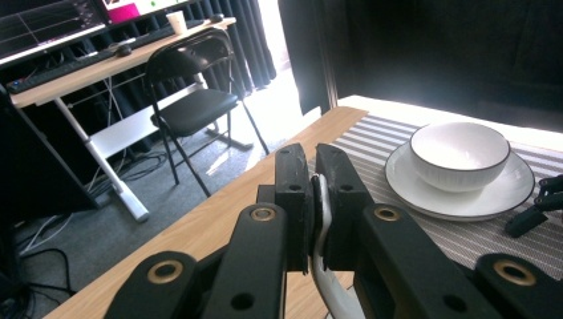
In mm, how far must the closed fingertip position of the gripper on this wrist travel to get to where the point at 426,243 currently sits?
57

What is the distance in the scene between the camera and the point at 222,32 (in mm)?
1237

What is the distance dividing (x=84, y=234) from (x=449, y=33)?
1990 mm

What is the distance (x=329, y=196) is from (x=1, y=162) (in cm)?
180.4

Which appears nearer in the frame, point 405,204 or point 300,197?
point 300,197

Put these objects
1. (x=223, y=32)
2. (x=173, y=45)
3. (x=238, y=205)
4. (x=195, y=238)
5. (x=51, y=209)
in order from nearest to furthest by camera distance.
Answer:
(x=195, y=238)
(x=238, y=205)
(x=173, y=45)
(x=223, y=32)
(x=51, y=209)

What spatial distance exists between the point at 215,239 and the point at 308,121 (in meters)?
1.549

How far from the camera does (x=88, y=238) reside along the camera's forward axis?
1.488 metres

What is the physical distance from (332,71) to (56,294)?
5.432 feet

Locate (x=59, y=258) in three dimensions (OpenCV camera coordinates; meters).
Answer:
(-1.110, 0.489, 1.426)

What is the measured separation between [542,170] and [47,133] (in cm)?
198.5

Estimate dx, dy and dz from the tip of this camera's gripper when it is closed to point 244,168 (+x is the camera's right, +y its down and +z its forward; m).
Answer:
(-0.220, 0.038, 1.547)

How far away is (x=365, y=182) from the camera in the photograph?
0.463m

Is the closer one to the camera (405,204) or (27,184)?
(405,204)

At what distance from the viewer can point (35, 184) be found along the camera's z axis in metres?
1.394

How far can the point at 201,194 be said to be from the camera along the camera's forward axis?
1.562 metres

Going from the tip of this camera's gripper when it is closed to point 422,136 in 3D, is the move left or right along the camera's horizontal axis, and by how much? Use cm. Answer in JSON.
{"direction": "right", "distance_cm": 19.4}

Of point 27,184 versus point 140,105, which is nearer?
point 27,184

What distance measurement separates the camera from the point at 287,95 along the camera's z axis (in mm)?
2332

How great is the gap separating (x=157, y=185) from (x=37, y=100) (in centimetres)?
79.4

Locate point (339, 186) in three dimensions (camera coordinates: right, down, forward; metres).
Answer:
(0.016, 0.007, 0.081)

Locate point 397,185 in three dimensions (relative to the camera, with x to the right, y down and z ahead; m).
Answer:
(0.167, 0.036, 0.414)

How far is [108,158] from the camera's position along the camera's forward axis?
1.880 meters

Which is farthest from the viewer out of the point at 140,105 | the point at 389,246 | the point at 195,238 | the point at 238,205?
the point at 140,105

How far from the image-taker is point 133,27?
1.746 metres

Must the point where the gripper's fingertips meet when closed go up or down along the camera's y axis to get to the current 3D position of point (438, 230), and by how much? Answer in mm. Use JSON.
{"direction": "down", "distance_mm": 82}

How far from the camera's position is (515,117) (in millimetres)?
1170
